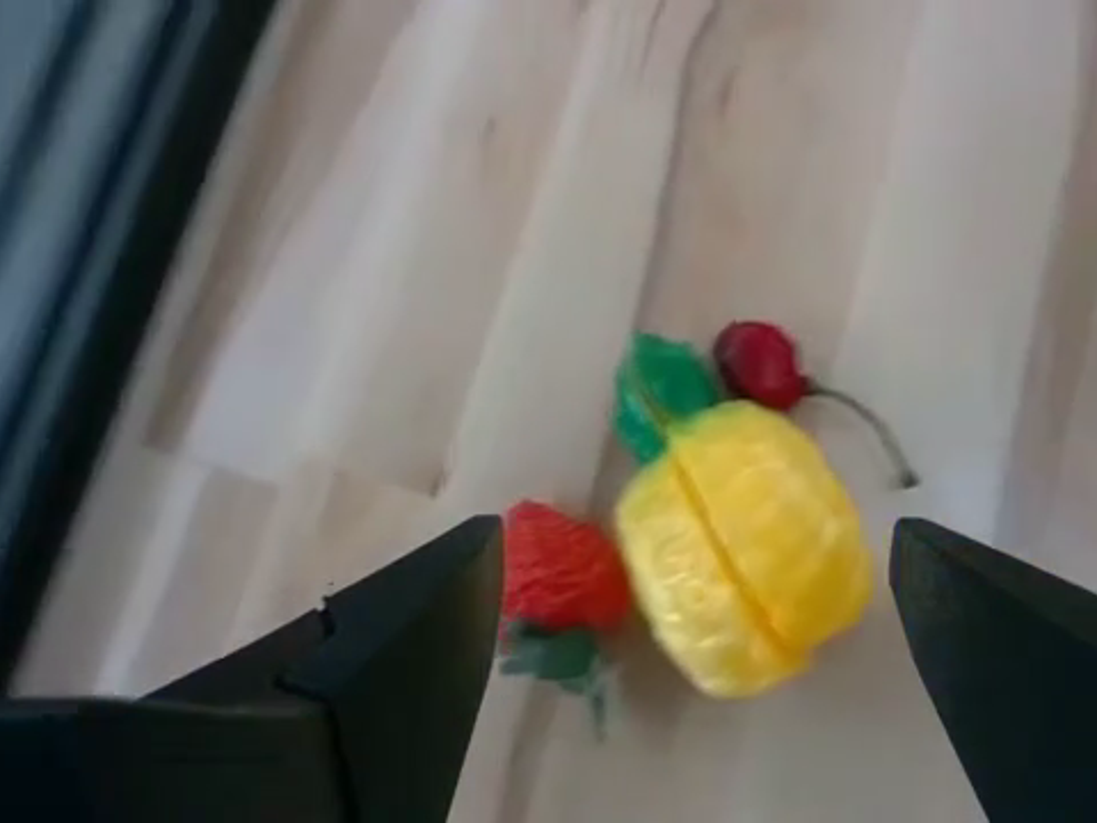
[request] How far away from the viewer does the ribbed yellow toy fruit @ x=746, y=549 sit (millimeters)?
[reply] 134
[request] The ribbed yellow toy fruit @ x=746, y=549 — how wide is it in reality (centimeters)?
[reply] 4.6
